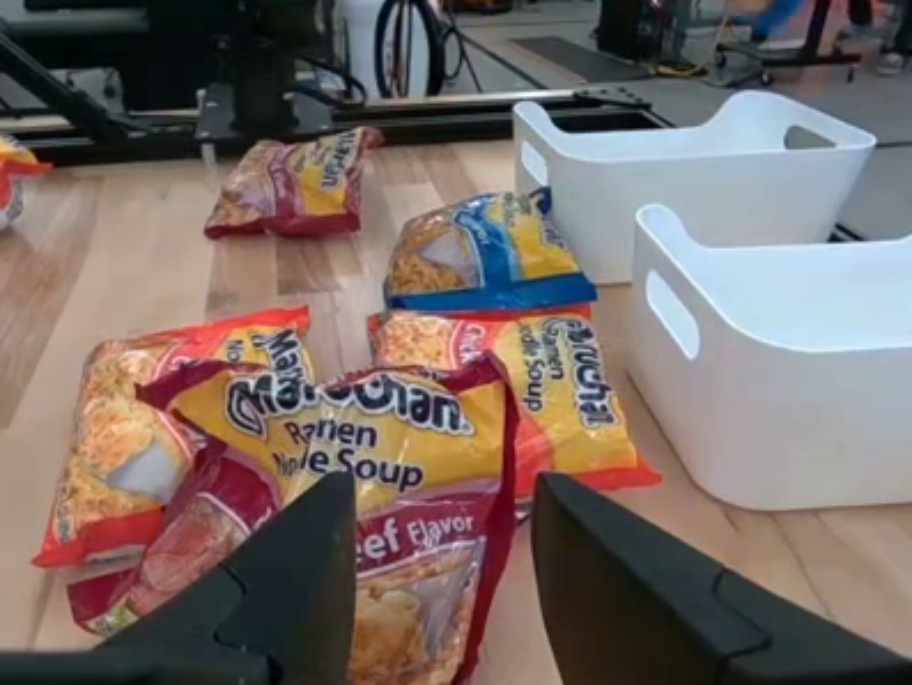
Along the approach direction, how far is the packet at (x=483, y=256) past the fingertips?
12.0 in

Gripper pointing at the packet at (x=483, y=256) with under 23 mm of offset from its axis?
no

